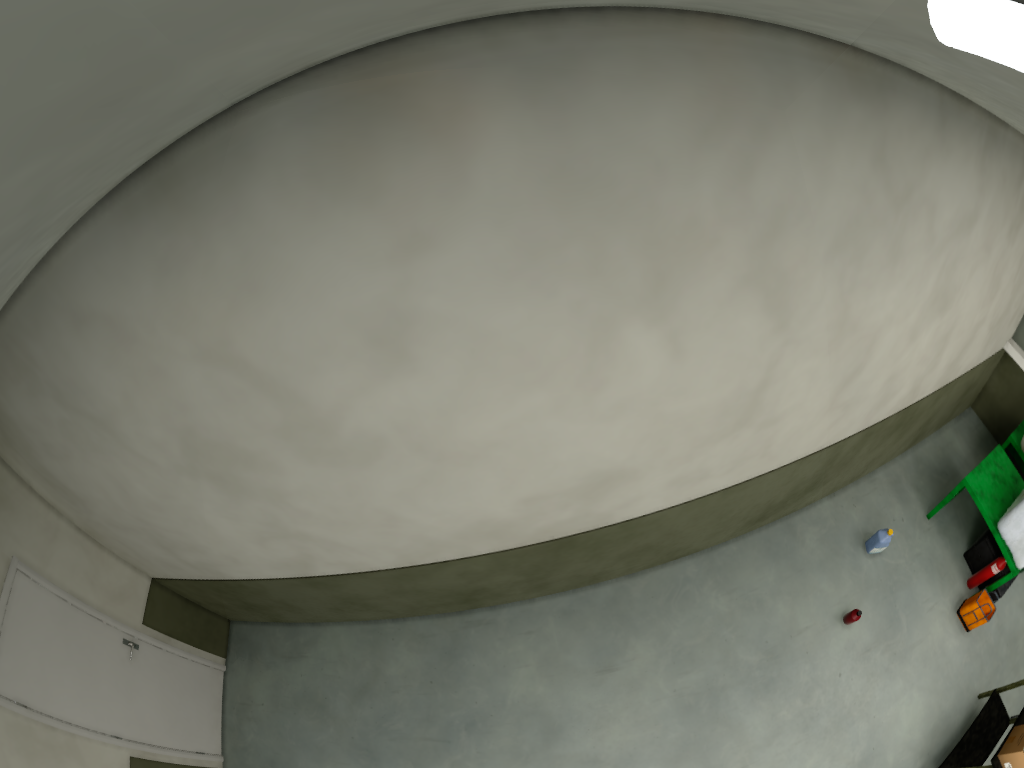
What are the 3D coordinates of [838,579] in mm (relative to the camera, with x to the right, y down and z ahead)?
(2364, 1416, 2001)

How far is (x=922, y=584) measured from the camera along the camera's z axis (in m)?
1.660

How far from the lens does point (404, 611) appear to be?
2.398 metres

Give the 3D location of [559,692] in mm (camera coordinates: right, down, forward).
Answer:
(297, 1929, 2000)

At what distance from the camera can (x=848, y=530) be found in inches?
87.39

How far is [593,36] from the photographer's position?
54.1 centimetres

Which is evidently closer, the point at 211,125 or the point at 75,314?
the point at 211,125

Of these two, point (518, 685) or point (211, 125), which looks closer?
point (211, 125)

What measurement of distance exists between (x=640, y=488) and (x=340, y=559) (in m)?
1.469

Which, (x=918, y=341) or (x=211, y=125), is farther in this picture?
(x=918, y=341)

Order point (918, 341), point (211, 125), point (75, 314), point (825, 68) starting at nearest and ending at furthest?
point (211, 125) < point (825, 68) < point (75, 314) < point (918, 341)

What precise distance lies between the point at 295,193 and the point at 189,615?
3392 mm

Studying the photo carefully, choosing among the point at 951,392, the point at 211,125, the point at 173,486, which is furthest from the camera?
the point at 951,392

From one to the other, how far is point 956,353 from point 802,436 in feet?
5.547

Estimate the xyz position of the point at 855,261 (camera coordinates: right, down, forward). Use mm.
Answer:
(1158, -413, 968)

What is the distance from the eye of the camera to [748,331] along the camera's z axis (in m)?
1.113

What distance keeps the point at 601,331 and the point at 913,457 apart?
386.2 cm

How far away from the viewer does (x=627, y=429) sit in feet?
4.398

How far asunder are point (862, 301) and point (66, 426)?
10.355 feet

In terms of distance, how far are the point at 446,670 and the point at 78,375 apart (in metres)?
2.605

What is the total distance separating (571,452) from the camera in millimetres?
1377

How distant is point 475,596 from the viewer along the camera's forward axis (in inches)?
90.60

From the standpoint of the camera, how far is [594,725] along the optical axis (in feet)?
5.905
